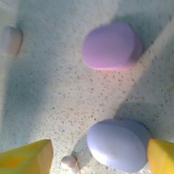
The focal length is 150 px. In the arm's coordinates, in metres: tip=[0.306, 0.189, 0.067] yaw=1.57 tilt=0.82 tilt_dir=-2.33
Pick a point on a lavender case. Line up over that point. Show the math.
Lavender case: at (118, 145)
Where the gripper would land: (124, 137)
Gap right in the image ~ -0.005 m
Gap up in the image ~ -0.007 m
Image right, in the arm's axes = (cos(yaw), sin(yaw)) = (cos(1.57), sin(1.57)) = (0.001, 1.000)
Image up, in the arm's axes = (-sin(yaw), cos(yaw)) = (-1.000, 0.001)
Move = gap right * image right + gap up * image up = -0.005 * (0.001, 1.000) + (-0.007) * (-1.000, 0.001) = (0.007, -0.005) m
Target = tip + move = (0.306, 0.189) + (0.007, -0.005) = (0.313, 0.184) m
Length of the move = sqrt(0.007**2 + (-0.005)**2) = 0.009 m
Lined up already (within 0.02 m)? 0.009 < 0.02, so yes
